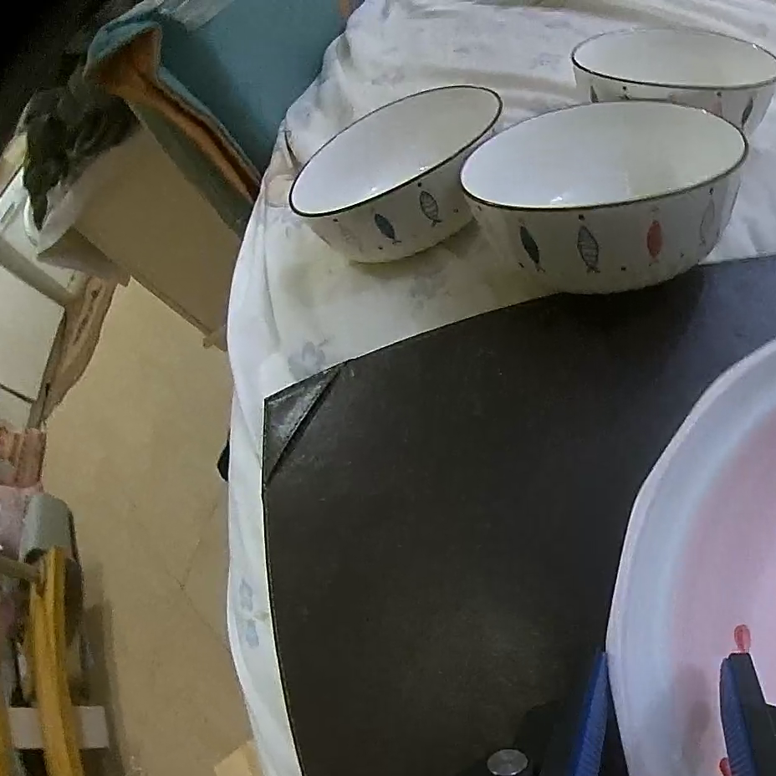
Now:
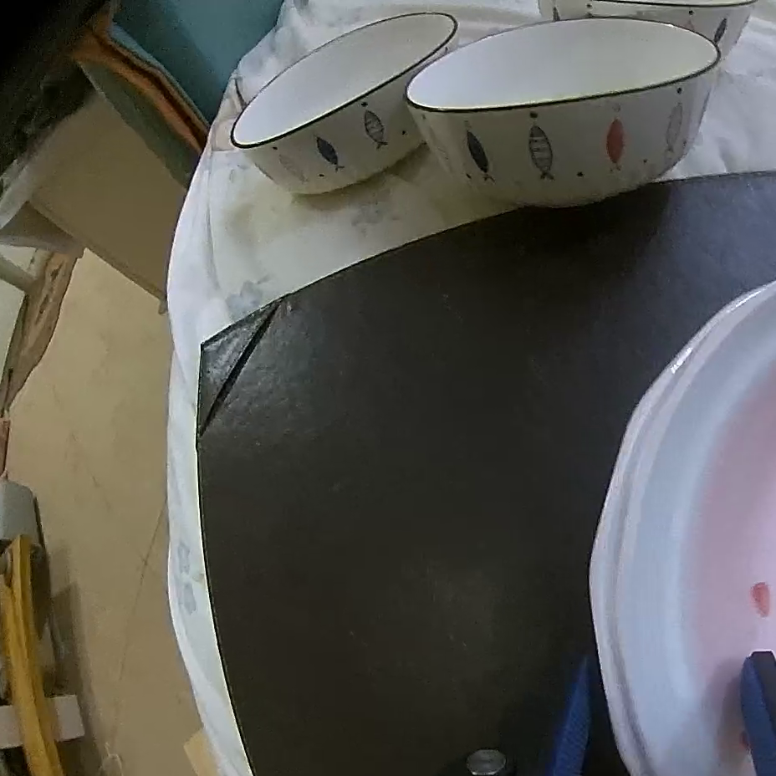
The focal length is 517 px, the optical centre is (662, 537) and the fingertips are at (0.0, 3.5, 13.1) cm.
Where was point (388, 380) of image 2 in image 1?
[446, 448]
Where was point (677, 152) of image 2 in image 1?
[710, 243]
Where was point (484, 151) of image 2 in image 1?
[536, 245]
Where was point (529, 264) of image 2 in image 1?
[576, 346]
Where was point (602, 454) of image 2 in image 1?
[620, 513]
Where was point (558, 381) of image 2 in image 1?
[590, 450]
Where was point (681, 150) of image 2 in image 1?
[713, 241]
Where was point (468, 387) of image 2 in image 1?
[519, 457]
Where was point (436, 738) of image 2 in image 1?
[472, 759]
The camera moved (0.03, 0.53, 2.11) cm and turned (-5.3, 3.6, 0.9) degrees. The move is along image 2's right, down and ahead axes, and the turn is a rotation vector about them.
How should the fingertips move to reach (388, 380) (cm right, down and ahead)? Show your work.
Same point in image 1: (446, 448)
Lens distortion: too large to triangulate
Estimated depth ≈ 15.4 cm
Right of the camera ≈ -9.5 cm
Down from the camera ≈ -5.4 cm
Offset = (right, down, depth) - fingertips = (-9.5, -5.4, 15.4) - (0.0, 3.5, 13.1) = (-9.5, -8.9, 2.3) cm
If I closed now, would that point be between the fingertips? no
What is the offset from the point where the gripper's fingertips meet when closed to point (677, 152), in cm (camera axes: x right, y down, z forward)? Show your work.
Same point in image 1: (710, 243)
Lens distortion: too large to triangulate
Estimated depth ≈ 14.5 cm
Right of the camera ≈ 0.5 cm
Down from the camera ≈ -13.6 cm
Offset = (right, down, depth) - fingertips = (0.5, -13.6, 14.5) - (0.0, 3.5, 13.1) = (0.5, -17.1, 1.4) cm
If I closed now, would that point be between the fingertips? no
